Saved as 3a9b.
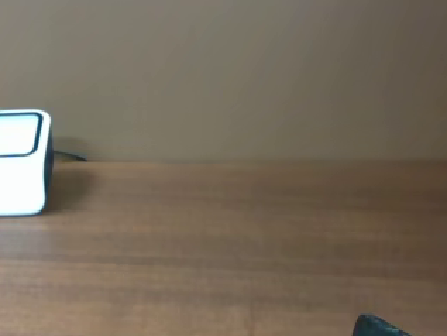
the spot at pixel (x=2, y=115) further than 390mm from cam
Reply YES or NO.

YES

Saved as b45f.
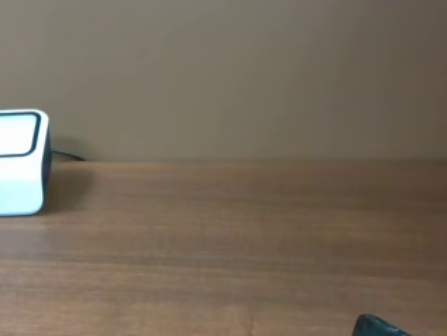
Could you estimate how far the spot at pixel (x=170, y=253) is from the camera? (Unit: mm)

The depth at the spot at pixel (x=170, y=253) is 443mm.

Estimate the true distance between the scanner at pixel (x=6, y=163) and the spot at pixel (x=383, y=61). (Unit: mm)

distance from the scanner at pixel (x=6, y=163) to the spot at pixel (x=383, y=61) is roughly 471mm

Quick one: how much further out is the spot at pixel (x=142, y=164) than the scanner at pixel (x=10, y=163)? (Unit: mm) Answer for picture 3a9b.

The depth gap between the scanner at pixel (x=10, y=163) and the farther spot at pixel (x=142, y=164) is 161mm.

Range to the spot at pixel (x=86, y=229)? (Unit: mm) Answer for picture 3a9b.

The z-distance from the camera to the spot at pixel (x=86, y=229) is 472mm.

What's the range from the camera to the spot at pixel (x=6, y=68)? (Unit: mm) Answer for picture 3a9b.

The depth at the spot at pixel (x=6, y=68) is 561mm.

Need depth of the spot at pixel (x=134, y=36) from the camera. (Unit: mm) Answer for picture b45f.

The depth of the spot at pixel (x=134, y=36) is 565mm.

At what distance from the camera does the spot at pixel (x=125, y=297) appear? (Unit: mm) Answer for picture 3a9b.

From where the picture was taken, the spot at pixel (x=125, y=297) is about 382mm away.

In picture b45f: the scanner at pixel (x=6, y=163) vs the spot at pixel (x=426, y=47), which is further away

Of the scanner at pixel (x=6, y=163) and the spot at pixel (x=426, y=47), the camera is farther from the spot at pixel (x=426, y=47).

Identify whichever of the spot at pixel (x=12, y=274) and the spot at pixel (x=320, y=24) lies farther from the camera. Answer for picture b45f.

Of the spot at pixel (x=12, y=274) and the spot at pixel (x=320, y=24), the more distant from the viewpoint is the spot at pixel (x=320, y=24).

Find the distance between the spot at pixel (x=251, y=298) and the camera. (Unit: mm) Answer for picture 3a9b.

The depth at the spot at pixel (x=251, y=298) is 396mm.

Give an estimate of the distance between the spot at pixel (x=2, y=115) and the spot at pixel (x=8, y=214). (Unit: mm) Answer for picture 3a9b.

The distance from the spot at pixel (x=2, y=115) to the spot at pixel (x=8, y=214) is 131mm.

